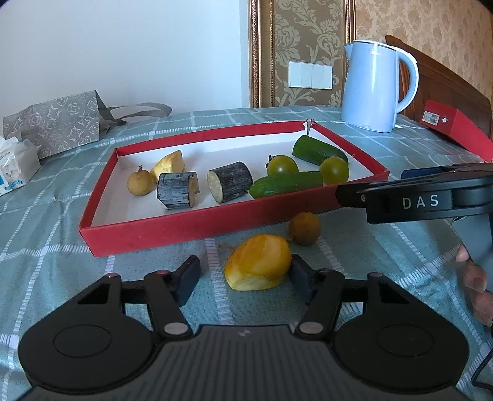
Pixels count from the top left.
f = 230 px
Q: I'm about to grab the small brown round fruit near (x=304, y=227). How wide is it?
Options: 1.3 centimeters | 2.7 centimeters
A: 2.7 centimeters
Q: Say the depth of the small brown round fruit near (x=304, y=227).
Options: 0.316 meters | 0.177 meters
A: 0.177 meters
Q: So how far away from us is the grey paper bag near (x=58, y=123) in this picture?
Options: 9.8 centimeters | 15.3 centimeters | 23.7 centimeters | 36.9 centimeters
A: 36.9 centimeters
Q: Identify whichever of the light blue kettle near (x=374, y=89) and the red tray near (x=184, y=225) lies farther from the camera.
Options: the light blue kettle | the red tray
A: the light blue kettle
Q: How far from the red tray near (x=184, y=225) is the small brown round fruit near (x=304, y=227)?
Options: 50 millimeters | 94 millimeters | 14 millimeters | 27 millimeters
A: 94 millimeters
